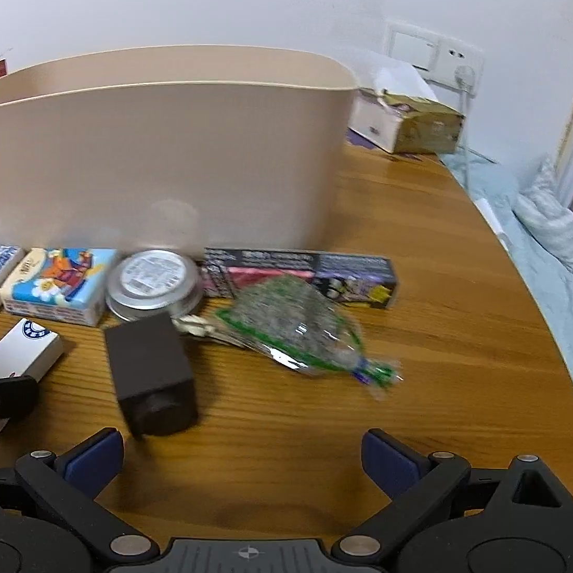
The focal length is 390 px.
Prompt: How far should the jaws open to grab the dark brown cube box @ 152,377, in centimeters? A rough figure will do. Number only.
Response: 3

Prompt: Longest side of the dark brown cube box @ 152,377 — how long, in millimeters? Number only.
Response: 52

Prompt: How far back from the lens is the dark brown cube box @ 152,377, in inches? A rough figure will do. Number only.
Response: 6

